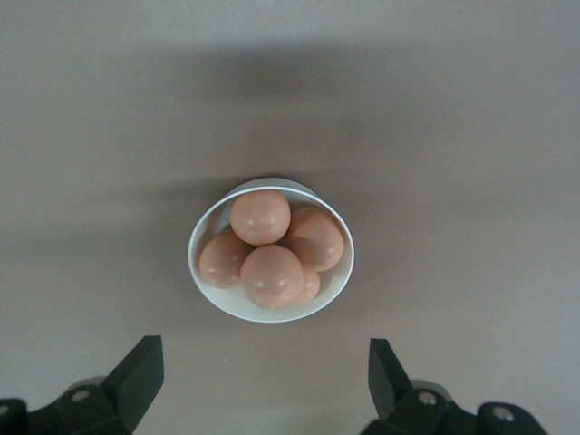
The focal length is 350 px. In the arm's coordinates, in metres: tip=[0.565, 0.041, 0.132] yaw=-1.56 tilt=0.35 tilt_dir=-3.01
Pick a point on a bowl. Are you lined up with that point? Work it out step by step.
Bowl: at (232, 301)
Where the gripper would land: (269, 264)
Gap right in the picture ≈ -0.031 m
Gap up in the picture ≈ -0.055 m
Picture right, in the arm's axes = (cos(yaw), sin(yaw)) = (cos(-1.56), sin(-1.56)) = (0.011, -1.000)
Picture up, in the arm's axes = (-sin(yaw), cos(yaw)) = (1.000, 0.011)
Move = gap right · picture right + gap up · picture up = -0.031 · (0.011, -1.000) + (-0.055) · (1.000, 0.011) = (-0.055, 0.030) m
New position = tip + move = (0.565, 0.041) + (-0.055, 0.030) = (0.510, 0.071) m
Distance to move = √((-0.055)² + 0.030²) = 0.063 m
Lined up (within 0.02 m)? 0.063 ≥ 0.02, so no
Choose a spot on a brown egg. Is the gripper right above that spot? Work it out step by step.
Brown egg: at (260, 212)
Where the gripper would land: (269, 264)
Gap right in the picture ≈ -0.005 m
Gap up in the picture ≈ 0.029 m
Picture right, in the arm's axes = (cos(yaw), sin(yaw)) = (cos(-1.56), sin(-1.56)) = (0.011, -1.000)
Picture up, in the arm's axes = (-sin(yaw), cos(yaw)) = (1.000, 0.011)
Move = gap right · picture right + gap up · picture up = -0.005 · (0.011, -1.000) + 0.029 · (1.000, 0.011) = (0.029, 0.005) m
New position = tip + move = (0.565, 0.041) + (0.029, 0.005) = (0.594, 0.046) m
Distance to move = √(0.029² + 0.005²) = 0.029 m
Lined up (within 0.02 m)? 0.029 ≥ 0.02, so no
